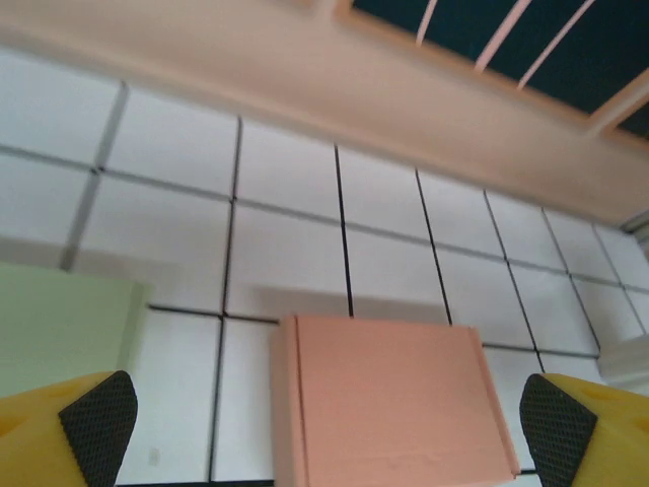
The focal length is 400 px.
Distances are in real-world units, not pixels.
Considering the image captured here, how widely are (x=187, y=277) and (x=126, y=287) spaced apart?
0.062 m

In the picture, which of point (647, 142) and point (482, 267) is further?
point (647, 142)

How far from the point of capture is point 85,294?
20.5cm

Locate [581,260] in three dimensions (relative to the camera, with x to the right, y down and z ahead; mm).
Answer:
(325, 18, 499)

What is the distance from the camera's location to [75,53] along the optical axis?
13.13 inches

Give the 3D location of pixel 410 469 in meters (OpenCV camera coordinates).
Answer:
(0.050, 0.126, 0.225)

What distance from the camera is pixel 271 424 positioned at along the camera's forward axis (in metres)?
0.249

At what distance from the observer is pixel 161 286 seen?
0.871 feet

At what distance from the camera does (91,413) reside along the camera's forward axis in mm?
78

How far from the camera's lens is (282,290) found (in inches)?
11.86

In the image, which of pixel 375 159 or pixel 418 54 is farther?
pixel 375 159

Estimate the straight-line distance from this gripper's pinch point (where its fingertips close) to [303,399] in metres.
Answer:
0.140

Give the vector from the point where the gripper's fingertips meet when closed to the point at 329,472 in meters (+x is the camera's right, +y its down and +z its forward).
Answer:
(0.002, 0.084, 0.114)

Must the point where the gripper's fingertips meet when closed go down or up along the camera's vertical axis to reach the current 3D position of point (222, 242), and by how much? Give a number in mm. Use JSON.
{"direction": "up", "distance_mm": 36}

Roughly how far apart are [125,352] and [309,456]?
0.355 ft

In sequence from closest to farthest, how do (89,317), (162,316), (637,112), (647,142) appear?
(89,317)
(162,316)
(637,112)
(647,142)

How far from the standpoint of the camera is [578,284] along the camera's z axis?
0.468 m

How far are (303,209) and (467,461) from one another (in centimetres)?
22.2

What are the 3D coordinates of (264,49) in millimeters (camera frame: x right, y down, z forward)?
(-53, -178, 361)

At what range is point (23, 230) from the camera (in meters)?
0.247

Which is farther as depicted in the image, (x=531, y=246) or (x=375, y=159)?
(x=531, y=246)

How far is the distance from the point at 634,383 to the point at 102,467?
0.459 metres

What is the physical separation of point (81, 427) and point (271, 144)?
0.328 meters

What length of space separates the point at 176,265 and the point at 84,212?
71 mm

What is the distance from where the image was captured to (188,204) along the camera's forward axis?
0.306 m

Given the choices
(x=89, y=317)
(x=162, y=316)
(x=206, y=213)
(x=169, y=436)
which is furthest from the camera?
(x=206, y=213)

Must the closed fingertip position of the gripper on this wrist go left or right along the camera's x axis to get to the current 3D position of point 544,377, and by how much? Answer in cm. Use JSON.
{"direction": "right", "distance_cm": 4.6}
